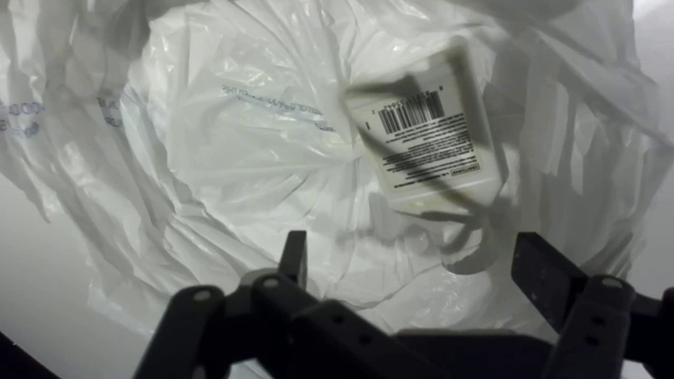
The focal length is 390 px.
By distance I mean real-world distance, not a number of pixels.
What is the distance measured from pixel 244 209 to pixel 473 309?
0.160 metres

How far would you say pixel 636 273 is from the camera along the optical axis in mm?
197

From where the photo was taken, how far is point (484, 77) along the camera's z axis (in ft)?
0.594

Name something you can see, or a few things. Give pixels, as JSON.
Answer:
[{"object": "barcode label", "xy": [420, 142]}]

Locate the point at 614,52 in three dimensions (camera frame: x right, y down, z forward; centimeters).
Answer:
(11.6, -5.9, 16.2)

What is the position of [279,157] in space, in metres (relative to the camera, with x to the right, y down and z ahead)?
(-0.036, -0.021, 0.233)

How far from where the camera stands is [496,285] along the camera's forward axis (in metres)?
0.229

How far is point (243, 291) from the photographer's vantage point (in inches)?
4.68

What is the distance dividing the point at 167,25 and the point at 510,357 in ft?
0.736

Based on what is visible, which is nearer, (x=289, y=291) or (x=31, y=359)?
(x=289, y=291)

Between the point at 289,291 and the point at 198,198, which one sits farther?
the point at 198,198

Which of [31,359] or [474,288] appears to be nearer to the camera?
[474,288]

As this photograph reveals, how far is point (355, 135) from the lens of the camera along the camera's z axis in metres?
0.211

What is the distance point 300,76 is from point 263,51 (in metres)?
0.024

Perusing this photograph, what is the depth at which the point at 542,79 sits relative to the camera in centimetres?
17.3

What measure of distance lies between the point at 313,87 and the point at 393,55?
1.78 inches

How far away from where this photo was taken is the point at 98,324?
0.427m

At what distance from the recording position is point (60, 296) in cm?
41.9
